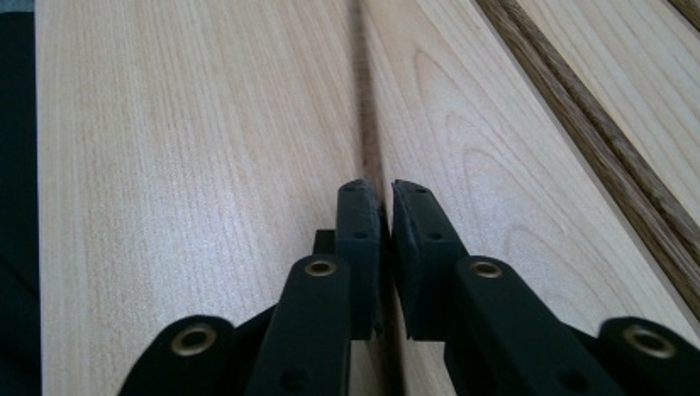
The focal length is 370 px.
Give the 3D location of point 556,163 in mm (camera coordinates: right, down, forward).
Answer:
(69, -12, 122)

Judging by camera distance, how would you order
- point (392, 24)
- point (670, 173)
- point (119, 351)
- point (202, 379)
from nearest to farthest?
1. point (202, 379)
2. point (119, 351)
3. point (670, 173)
4. point (392, 24)

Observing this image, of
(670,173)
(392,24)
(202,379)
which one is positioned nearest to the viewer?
(202,379)

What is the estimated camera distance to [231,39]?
0.14 metres

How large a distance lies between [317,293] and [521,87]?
11.5cm

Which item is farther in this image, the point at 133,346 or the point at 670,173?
the point at 670,173

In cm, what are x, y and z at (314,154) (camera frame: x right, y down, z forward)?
(-1.2, -1.4, 12.4)

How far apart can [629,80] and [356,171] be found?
0.11m

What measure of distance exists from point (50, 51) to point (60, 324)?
0.347ft

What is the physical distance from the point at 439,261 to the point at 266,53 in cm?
10.8

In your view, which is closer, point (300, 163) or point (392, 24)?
point (300, 163)

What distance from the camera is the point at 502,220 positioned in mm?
114

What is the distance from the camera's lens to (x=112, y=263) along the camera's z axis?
0.11 meters

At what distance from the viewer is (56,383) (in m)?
0.10

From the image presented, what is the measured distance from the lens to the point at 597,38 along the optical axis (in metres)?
0.14

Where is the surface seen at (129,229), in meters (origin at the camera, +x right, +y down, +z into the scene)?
(-0.068, 0.010, 0.113)

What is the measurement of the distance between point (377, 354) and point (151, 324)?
0.208ft

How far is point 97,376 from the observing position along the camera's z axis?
9.7 cm

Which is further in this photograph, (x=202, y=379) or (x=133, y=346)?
(x=133, y=346)

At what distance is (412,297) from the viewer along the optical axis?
76 mm

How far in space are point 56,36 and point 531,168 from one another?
0.607 feet

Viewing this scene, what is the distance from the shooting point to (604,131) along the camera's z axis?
0.418 ft

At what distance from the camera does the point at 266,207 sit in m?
0.12
